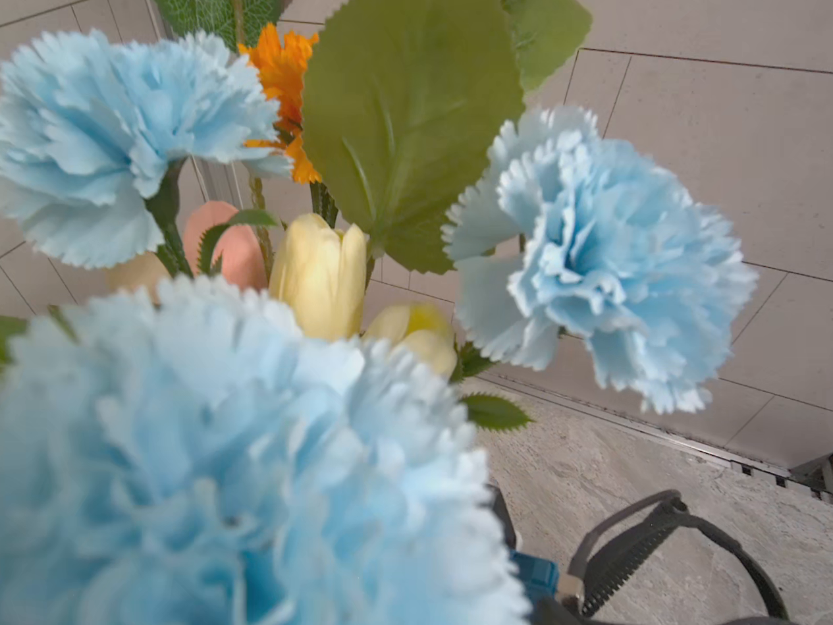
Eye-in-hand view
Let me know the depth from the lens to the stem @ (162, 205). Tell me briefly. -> Approximately 4.6 inches.
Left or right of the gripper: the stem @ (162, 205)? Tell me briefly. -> Hmm, left.
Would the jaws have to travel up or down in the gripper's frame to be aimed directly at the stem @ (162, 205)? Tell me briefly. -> It's up in the gripper's frame.
